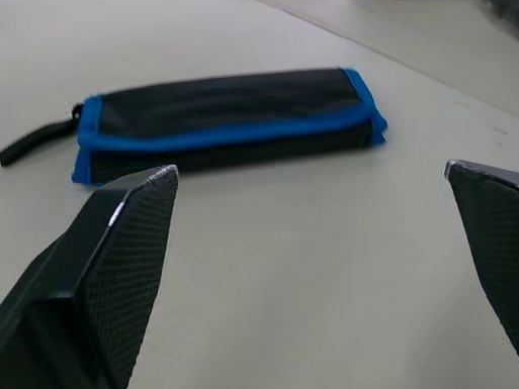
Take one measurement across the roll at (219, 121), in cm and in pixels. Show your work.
Real size ≈ 19.9 cm
Edges: (0, 151), (373, 100)
Apparent size = sqrt((373 - 0)^2 + (151 - 100)^2) = 376 px
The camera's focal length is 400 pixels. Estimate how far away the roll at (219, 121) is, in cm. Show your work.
Distance from the camera = focal length * real size / apparent size = 400 * 19.9 / 376 = 21.2 cm
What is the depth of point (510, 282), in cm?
7.3
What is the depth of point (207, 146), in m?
0.195
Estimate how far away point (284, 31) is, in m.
0.316
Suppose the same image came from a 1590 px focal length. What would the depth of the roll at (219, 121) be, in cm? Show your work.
Distance from the camera = focal length * real size / apparent size = 1590 * 19.9 / 376 = 84.2 cm
